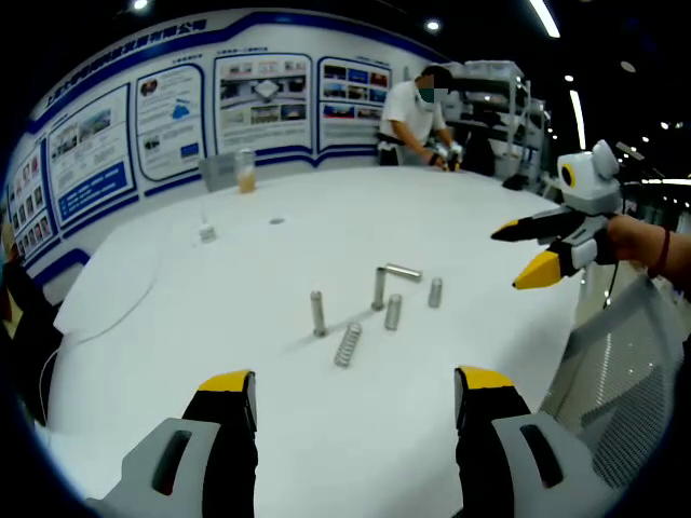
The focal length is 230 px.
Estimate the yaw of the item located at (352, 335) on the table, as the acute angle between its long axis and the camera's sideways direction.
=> Approximately 70 deg
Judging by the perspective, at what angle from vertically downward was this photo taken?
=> Approximately 59 deg
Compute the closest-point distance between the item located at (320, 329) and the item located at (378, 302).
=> Approximately 6.9 centimetres
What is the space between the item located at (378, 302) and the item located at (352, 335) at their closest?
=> Approximately 3.9 centimetres
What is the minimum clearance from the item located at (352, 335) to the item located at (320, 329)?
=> Approximately 1.8 centimetres
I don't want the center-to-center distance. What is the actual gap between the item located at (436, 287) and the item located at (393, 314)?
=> Approximately 4.2 centimetres
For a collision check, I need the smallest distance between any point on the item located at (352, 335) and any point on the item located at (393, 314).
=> Approximately 3.0 centimetres
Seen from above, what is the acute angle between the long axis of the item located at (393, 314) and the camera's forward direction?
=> Approximately 17 deg
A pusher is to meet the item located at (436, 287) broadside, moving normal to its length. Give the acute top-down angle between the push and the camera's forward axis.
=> Approximately 64 deg
